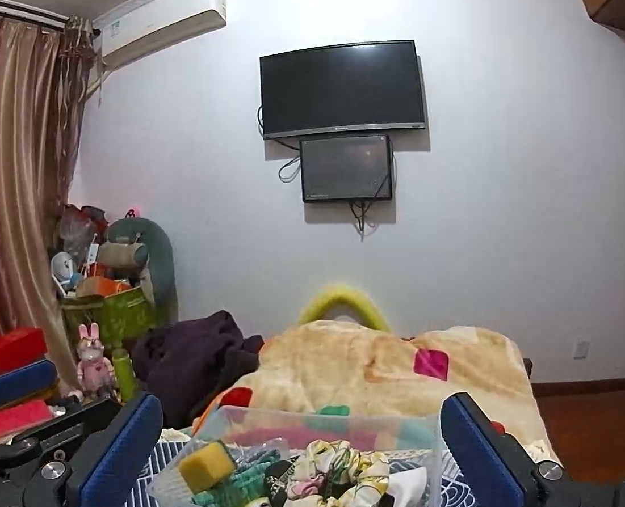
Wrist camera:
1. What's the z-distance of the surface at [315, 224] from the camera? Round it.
1.6 metres or so.
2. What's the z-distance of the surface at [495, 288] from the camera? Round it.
1.5 metres or so.
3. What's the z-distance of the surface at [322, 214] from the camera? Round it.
1.6 metres or so.
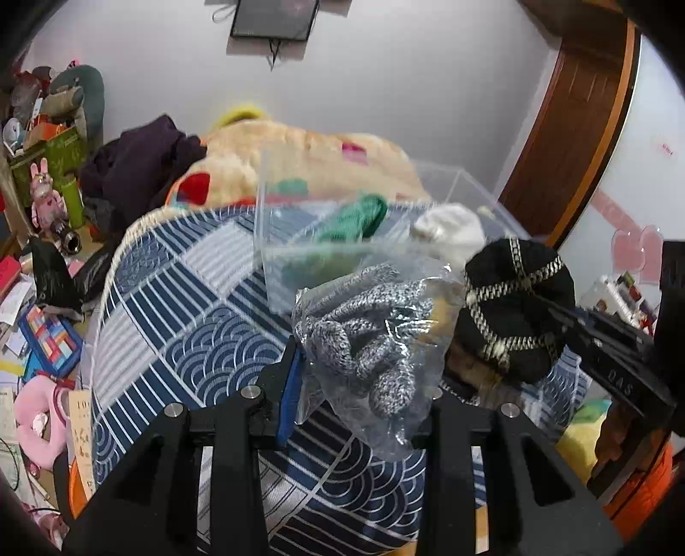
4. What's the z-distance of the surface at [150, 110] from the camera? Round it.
0.9 metres or so.
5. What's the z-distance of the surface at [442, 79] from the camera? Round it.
1.3 metres or so.
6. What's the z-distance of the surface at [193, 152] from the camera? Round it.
0.5 metres or so.
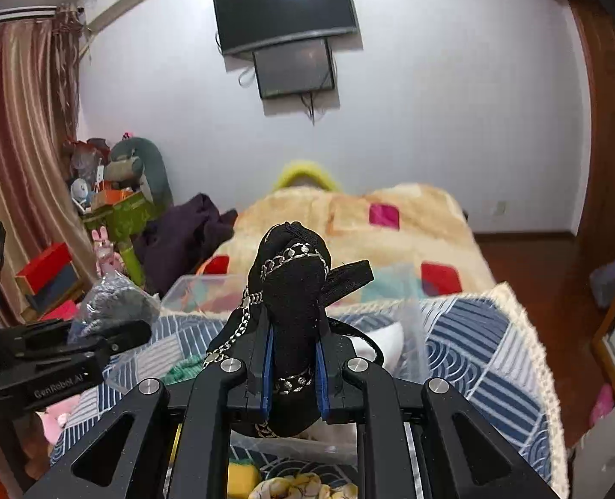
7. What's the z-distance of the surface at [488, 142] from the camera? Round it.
1.2 metres or so.
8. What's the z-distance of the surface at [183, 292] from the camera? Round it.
0.3 metres or so.
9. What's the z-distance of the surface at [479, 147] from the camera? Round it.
1.2 metres or so.
